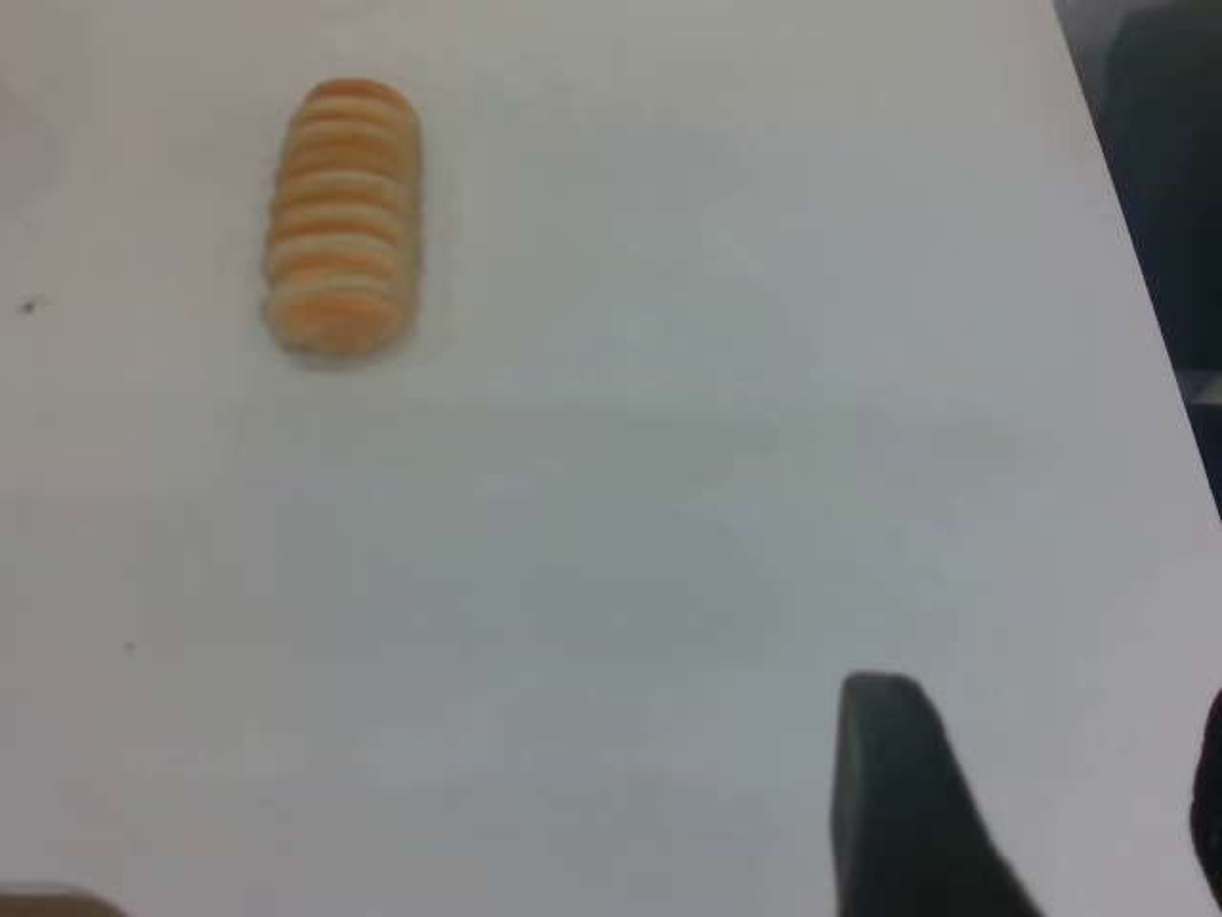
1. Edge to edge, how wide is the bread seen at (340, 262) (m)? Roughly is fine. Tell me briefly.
The bread seen at (340, 262) is approximately 0.06 m in width.
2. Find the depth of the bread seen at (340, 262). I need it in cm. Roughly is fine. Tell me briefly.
The range from the camera to the bread seen at (340, 262) is 49 cm.
